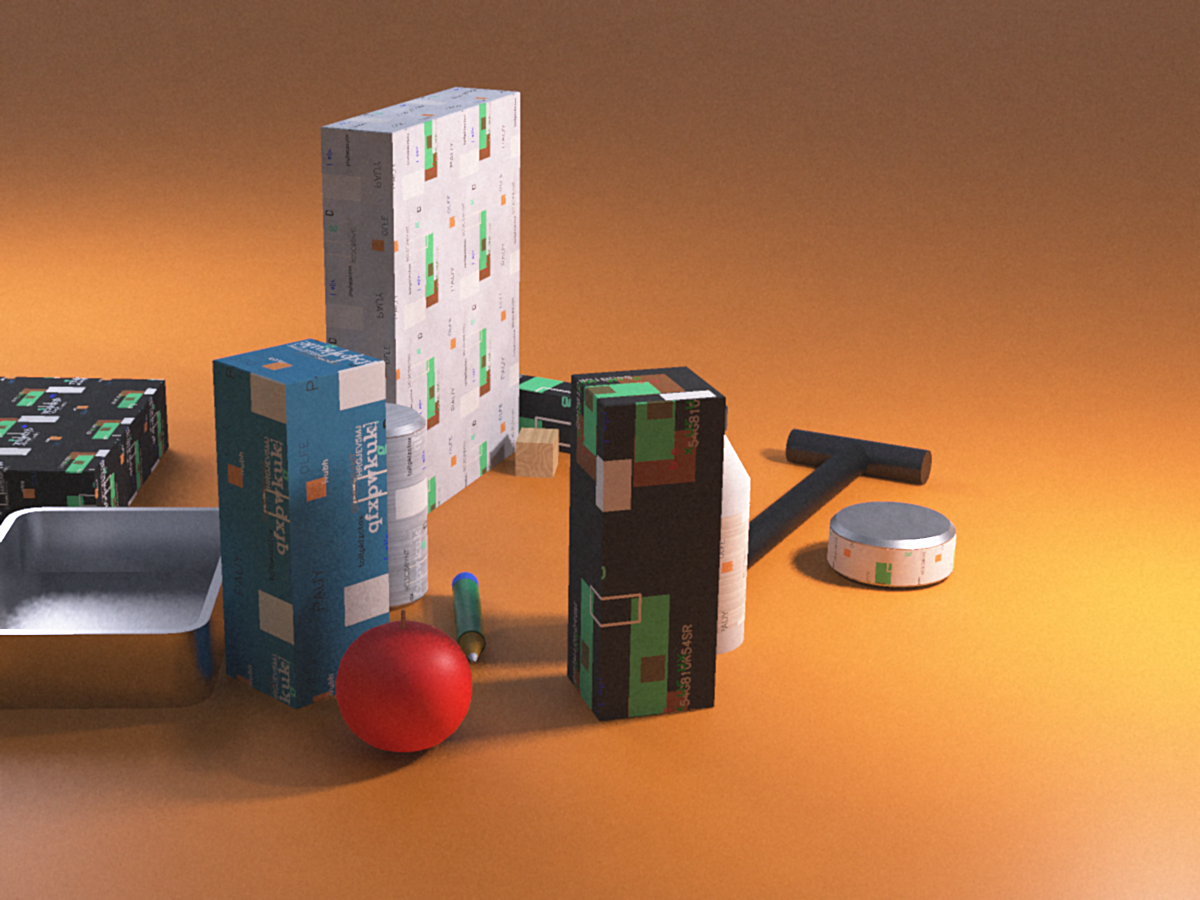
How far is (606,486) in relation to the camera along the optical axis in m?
1.104

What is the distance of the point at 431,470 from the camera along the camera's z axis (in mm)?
1462

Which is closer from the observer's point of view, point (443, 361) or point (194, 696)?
point (194, 696)

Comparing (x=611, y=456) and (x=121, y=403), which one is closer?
(x=611, y=456)

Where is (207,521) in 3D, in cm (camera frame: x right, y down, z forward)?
(-25.9, 4.7, 133.5)

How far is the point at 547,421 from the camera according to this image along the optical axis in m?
1.606

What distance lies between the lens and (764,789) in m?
1.074

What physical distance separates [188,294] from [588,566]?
1.048m

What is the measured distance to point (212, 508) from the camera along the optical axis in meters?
1.336

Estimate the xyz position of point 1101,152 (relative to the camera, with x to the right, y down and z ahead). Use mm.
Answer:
(740, -439, 2989)

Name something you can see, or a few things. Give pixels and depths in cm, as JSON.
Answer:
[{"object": "marker", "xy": [468, 615], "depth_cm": 124.7}]

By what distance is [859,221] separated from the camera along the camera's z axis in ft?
8.150

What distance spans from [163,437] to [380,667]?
0.568 meters

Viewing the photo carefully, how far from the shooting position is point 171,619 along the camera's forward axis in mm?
1269

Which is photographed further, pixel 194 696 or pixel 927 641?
pixel 927 641

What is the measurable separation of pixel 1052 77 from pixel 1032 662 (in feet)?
8.919

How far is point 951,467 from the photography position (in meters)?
1.589

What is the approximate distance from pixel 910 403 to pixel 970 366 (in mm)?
142
